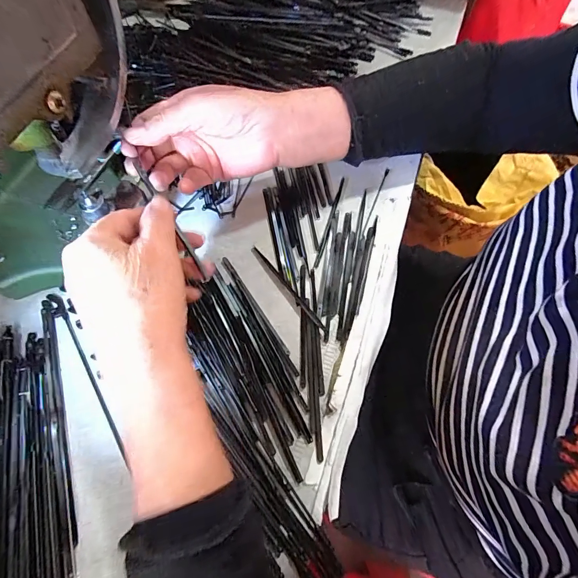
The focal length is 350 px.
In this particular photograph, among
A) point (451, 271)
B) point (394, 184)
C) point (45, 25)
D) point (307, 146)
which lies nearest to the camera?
point (45, 25)

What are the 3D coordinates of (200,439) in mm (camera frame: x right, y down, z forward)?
(-41, 70, 165)

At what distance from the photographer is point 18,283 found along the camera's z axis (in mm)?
275

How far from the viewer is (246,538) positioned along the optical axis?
21.9 cm

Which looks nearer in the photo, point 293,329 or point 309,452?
point 309,452

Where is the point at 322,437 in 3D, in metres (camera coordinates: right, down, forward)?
(0.023, 0.102, 0.243)

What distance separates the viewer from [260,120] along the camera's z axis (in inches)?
10.37

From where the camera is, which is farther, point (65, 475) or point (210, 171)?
point (210, 171)

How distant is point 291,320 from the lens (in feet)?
0.916

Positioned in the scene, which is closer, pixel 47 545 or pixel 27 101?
pixel 27 101

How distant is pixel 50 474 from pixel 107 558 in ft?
0.214

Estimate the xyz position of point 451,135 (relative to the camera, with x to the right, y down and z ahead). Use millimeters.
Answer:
(150, -142, 328)

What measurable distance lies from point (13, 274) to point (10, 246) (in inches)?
0.99

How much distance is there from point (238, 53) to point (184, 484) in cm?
40.2

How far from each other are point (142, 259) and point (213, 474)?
112mm

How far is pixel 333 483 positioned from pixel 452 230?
546 millimetres

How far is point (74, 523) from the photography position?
0.736 feet

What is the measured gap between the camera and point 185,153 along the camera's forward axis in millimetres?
295

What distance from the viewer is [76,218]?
290mm

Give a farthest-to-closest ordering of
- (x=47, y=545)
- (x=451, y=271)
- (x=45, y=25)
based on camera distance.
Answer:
(x=451, y=271) → (x=47, y=545) → (x=45, y=25)

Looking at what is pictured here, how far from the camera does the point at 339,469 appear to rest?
235mm

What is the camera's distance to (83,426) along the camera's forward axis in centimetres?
24.5

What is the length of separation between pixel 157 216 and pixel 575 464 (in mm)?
244
